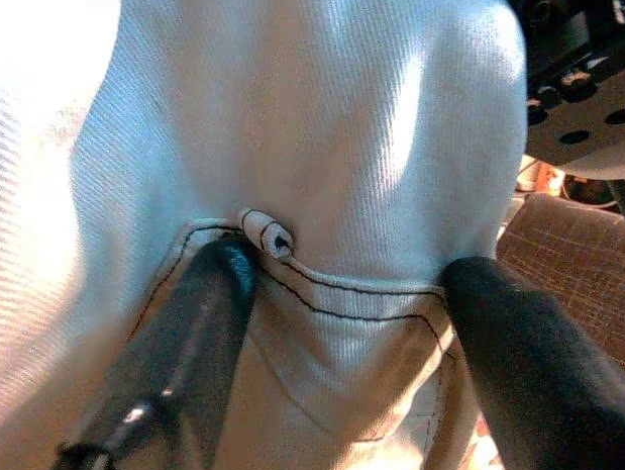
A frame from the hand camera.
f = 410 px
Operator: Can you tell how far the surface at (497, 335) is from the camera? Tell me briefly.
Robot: About 0.073 m from the camera.
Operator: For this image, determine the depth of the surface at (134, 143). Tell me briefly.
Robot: It's 0.086 m away.
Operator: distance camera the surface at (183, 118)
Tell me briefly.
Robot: Close to 0.087 m.
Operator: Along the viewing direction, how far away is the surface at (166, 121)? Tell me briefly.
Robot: Estimated at 0.087 m.
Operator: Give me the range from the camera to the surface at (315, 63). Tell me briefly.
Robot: The camera is 0.072 m from the surface at (315, 63).
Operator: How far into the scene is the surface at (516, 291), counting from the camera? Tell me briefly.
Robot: Around 0.077 m.
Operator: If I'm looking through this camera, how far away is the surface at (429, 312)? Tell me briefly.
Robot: 0.094 m or so.
